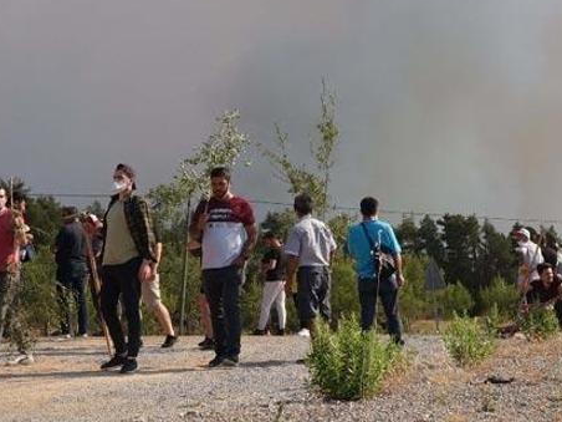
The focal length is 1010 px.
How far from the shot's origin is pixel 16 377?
9032 millimetres

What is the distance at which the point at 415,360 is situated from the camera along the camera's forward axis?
927 cm

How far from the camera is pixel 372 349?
6614mm

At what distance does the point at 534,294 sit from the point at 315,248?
4.61 metres

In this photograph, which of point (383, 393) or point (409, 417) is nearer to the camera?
point (409, 417)

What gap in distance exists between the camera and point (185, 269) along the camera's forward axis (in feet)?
64.1

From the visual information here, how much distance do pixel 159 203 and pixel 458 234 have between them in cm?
5969

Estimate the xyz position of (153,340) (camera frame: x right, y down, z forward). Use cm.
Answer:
(-178, 181, 1424)

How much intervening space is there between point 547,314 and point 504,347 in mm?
1531

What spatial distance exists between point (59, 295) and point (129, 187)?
4.22m

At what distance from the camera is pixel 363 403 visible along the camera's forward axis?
20.5ft

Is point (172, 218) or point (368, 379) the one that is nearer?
point (368, 379)

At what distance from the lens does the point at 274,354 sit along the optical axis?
1109 cm

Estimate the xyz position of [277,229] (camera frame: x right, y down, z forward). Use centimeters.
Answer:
(-7, 44, 2372)

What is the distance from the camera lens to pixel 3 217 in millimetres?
10031

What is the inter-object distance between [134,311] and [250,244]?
119 centimetres

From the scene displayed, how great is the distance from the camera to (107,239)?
922 cm

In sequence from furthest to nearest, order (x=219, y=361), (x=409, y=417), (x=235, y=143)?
1. (x=235, y=143)
2. (x=219, y=361)
3. (x=409, y=417)

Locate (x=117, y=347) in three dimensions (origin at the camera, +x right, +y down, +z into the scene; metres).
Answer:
(-1.49, 1.25, 9.33)

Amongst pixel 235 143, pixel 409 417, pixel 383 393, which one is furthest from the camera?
pixel 235 143

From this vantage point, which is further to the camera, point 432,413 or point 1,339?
point 1,339

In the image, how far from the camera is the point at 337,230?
73.0 feet

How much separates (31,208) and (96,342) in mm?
50708
